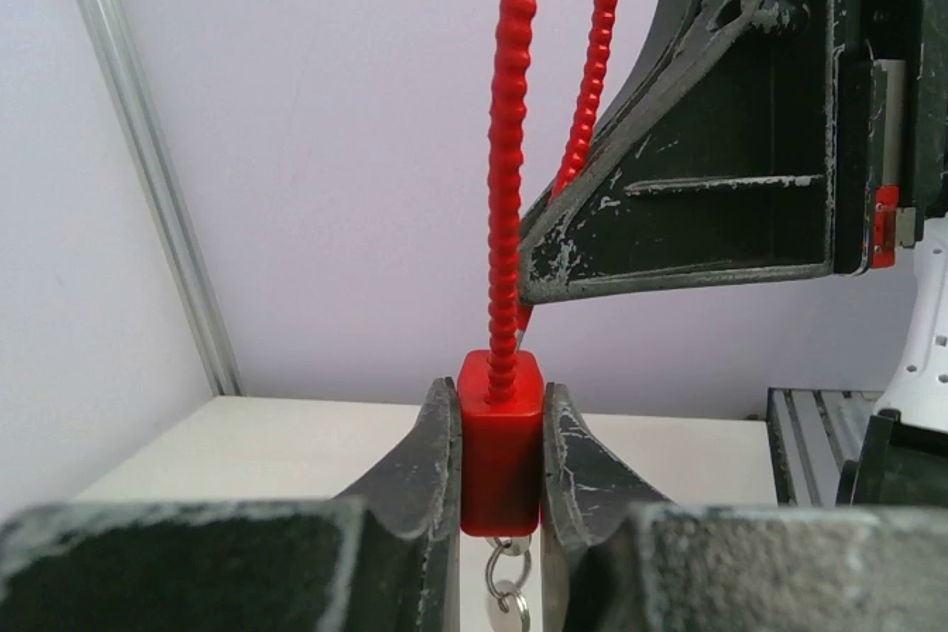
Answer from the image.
gap between jaw tips and the red block at x=498, y=447, in mm? 34 mm.
